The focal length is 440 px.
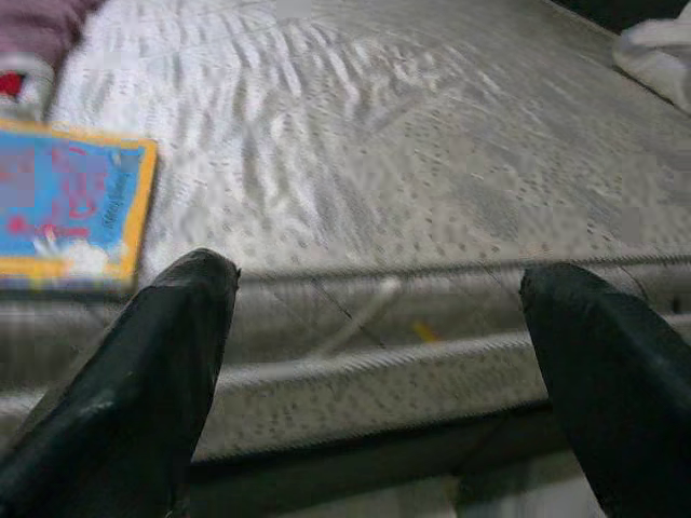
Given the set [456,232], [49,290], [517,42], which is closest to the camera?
[49,290]

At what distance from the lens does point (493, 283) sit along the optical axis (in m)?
0.359

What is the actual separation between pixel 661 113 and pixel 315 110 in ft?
2.261

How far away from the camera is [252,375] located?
1.033 feet

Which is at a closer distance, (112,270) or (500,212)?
(112,270)

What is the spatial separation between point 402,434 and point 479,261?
22.2cm

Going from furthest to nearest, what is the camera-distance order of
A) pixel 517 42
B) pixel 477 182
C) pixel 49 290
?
1. pixel 517 42
2. pixel 477 182
3. pixel 49 290

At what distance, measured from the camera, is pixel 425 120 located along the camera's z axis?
21.60 inches

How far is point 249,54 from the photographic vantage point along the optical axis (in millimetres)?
596

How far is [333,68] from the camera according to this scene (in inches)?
24.27

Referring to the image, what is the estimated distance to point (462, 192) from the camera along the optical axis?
438 mm

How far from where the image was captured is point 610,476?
0.235ft

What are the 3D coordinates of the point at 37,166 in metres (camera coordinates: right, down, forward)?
(-0.230, -0.065, 0.325)

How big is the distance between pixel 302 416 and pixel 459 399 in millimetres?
164

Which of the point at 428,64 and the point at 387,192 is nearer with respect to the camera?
the point at 387,192

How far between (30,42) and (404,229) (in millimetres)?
392

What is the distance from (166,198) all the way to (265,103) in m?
0.202

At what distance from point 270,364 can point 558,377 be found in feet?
0.836

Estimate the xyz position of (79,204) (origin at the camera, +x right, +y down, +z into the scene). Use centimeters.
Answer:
(-18.8, -3.5, 30.8)

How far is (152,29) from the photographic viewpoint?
1.945 feet

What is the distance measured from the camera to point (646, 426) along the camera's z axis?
6.3 centimetres

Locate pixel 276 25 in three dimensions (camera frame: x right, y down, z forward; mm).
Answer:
(-113, -369, 708)

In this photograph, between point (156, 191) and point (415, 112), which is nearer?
point (156, 191)
